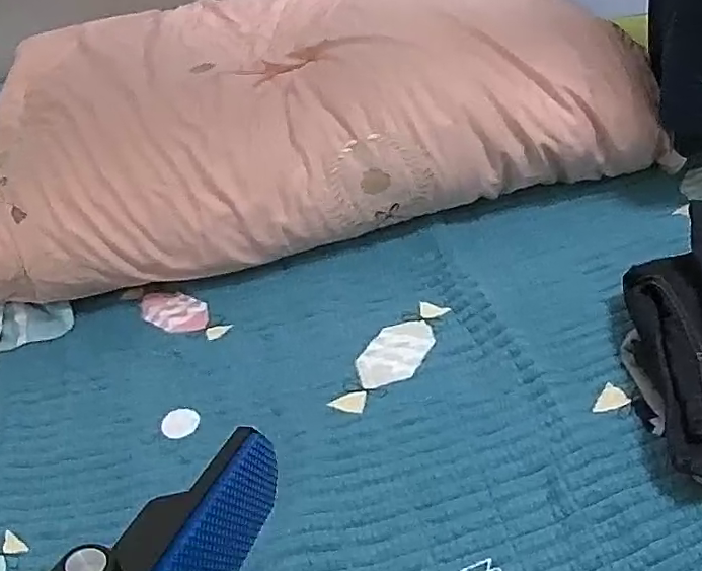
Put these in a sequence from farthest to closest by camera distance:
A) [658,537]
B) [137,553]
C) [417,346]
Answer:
1. [417,346]
2. [658,537]
3. [137,553]

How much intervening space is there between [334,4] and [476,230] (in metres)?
0.379

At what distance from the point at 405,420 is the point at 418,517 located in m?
0.106

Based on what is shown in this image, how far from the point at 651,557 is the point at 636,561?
0.013m

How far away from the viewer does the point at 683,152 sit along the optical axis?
68.4 cm

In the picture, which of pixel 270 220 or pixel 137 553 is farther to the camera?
pixel 270 220

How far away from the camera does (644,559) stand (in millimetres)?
420

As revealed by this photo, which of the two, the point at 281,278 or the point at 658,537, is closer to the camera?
the point at 658,537

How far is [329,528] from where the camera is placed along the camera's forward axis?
0.508m

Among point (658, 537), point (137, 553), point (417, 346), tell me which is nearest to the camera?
point (137, 553)

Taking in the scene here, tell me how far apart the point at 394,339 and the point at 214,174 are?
278mm

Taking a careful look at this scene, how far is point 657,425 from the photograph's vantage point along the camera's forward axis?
0.507 meters

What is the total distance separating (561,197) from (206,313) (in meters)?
0.488

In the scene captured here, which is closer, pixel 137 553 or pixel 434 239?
pixel 137 553

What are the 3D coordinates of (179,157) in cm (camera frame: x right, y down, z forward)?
(-20.6, -14.5, 70.4)

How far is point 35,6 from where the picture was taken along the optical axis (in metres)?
1.025

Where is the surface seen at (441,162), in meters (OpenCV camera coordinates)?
(0.103, -0.142, 0.709)

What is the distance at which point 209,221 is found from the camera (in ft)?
2.327

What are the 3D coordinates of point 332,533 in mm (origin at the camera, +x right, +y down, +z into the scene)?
(-24, 210, 504)

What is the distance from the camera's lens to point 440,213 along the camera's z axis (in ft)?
2.675

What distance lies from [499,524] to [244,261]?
0.432 metres

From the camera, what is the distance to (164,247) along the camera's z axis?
28.19 inches

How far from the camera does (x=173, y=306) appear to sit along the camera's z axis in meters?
0.767
